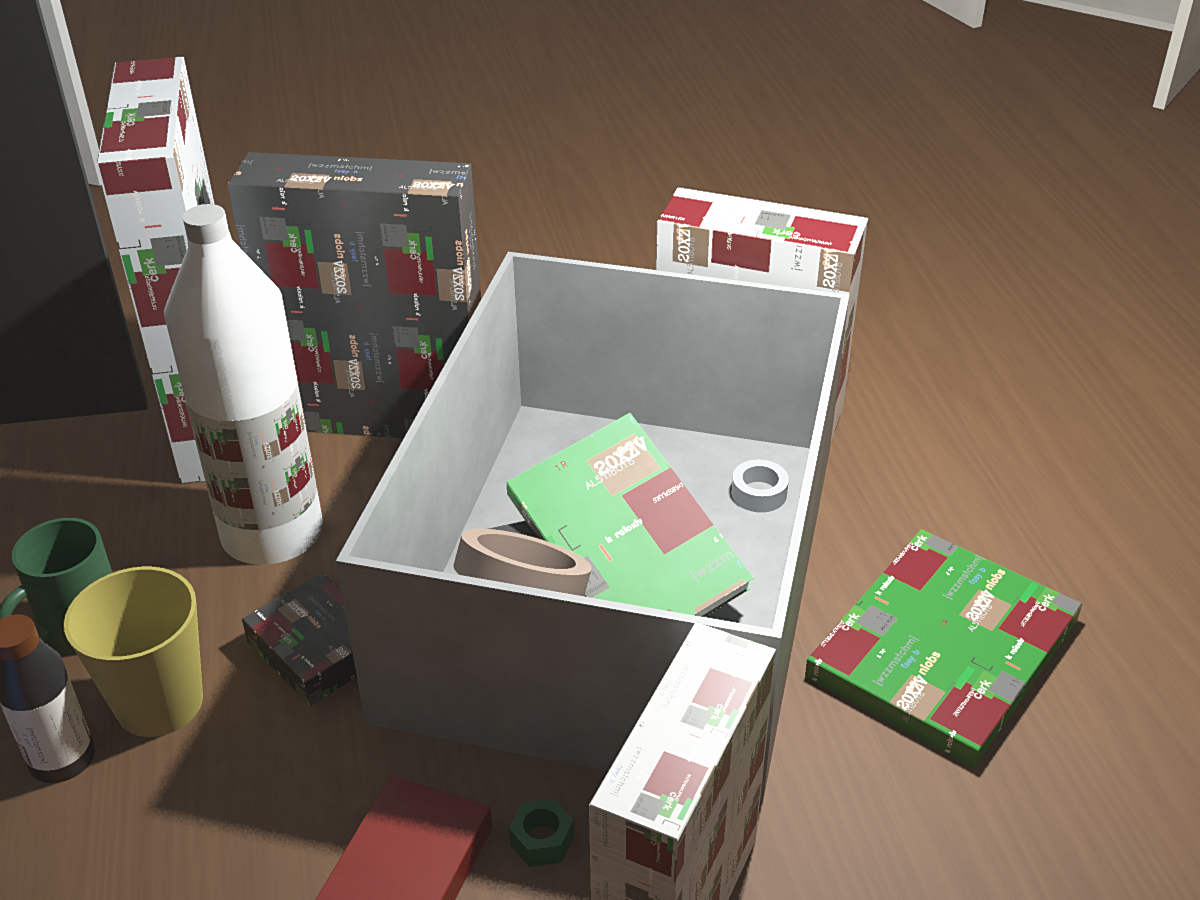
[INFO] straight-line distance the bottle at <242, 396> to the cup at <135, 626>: 19.1 cm
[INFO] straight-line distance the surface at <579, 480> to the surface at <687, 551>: 10.5 cm
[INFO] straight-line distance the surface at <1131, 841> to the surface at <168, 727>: 69.2 cm
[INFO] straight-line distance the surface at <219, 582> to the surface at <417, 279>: 30.3 cm
